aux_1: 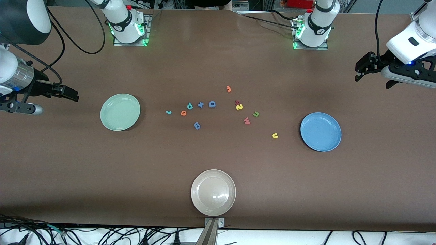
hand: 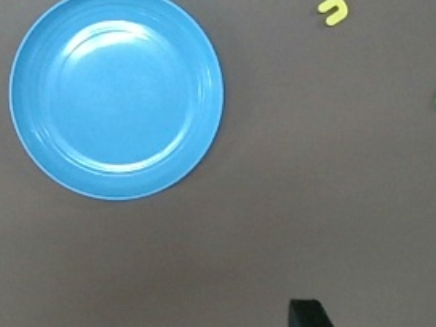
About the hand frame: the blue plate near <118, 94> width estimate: 19.9 cm
